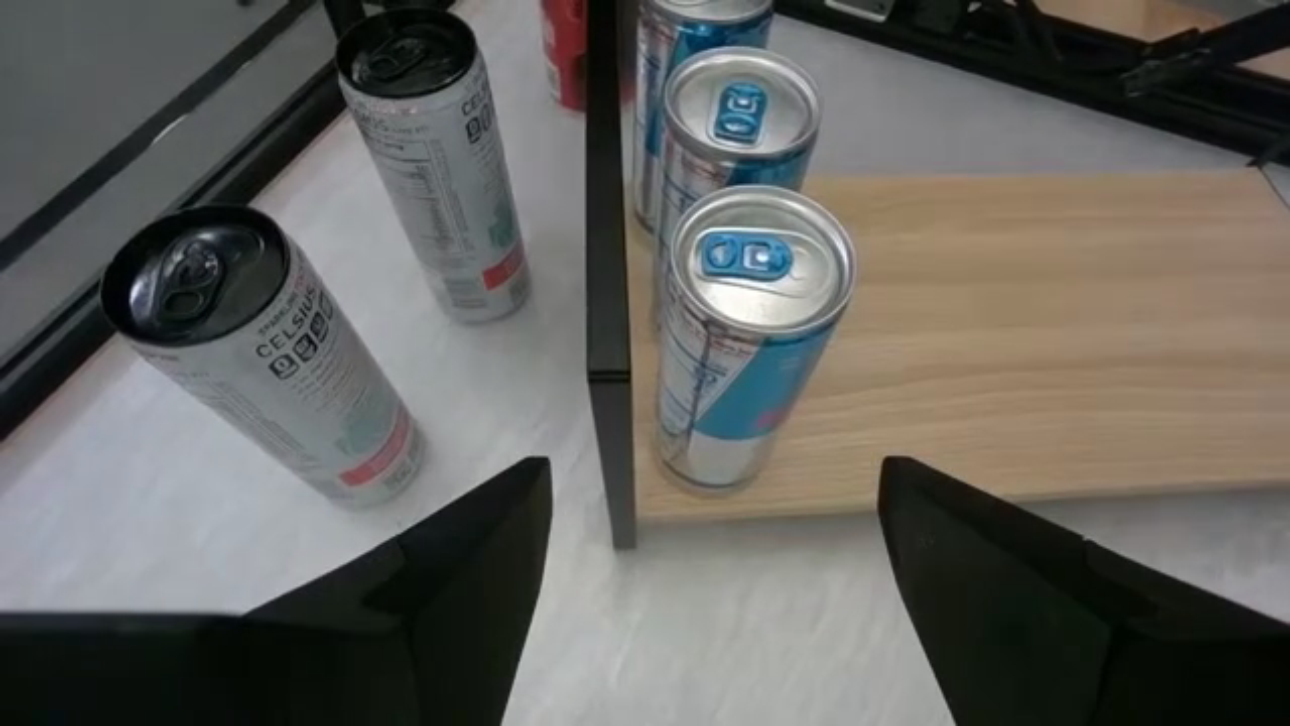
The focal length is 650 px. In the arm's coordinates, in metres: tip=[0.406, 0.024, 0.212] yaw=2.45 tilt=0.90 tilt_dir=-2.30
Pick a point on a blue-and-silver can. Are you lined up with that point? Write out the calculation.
Blue-and-silver can: at (762, 261)
Spot straight below the gripper: (649, 663)
Error right in the image: about 0.022 m
Error up in the image: about 0.079 m
Image right, in the arm's axes = (cos(yaw), sin(yaw)) = (cos(2.45), sin(2.45)) = (-0.770, 0.638)
Image up, in the arm's axes = (-sin(yaw), cos(yaw)) = (-0.638, -0.770)
Move = error right * image right + error up * image up = 0.022 * (-0.770, 0.638) + 0.079 * (-0.638, -0.770) = (-0.067, -0.047) m
Goal = tip + move = (0.406, 0.024) + (-0.067, -0.047) = (0.339, -0.023) m
Length of the move = sqrt((-0.067)^2 + (-0.047)^2) = 0.082 m
Lined up (within 0.02 m)? 0.082 >= 0.02, so no
